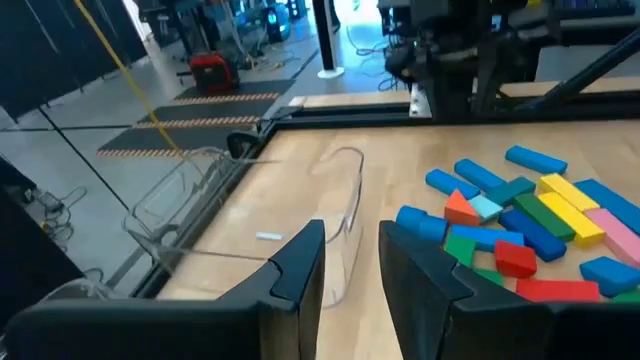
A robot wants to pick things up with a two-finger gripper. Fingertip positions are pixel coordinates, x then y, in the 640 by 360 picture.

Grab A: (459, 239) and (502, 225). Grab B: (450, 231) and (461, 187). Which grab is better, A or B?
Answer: B

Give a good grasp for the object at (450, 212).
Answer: [[436, 216], [476, 207]]

